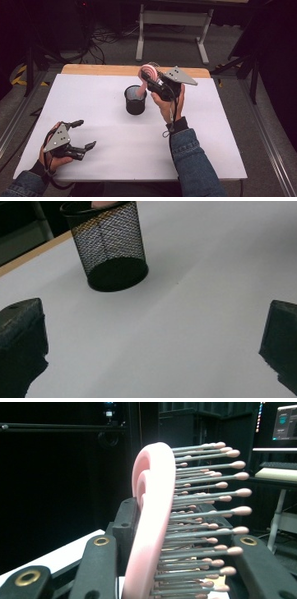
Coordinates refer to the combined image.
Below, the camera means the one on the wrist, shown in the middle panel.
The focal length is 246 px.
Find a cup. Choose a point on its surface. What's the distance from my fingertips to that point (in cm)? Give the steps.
Where the fingertips would meet: pixel (158, 324), depth ≈ 11.2 cm
Cup: pixel (112, 241), depth ≈ 27.0 cm
Ahead = object depth - fingertip depth = 27.0 - 11.2 = 15.8 cm
Right of the fingertips ≈ -3.7 cm
Down from the fingertips ≈ -9.0 cm
Distance = sqrt(ahead^2 + right^2 + down^2) = sqrt(15.8^2 + (-3.7)^2 + (-9.0)^2) = 18.6 cm
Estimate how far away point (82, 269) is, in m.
0.370
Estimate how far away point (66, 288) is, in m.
0.333
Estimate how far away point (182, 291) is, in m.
0.279
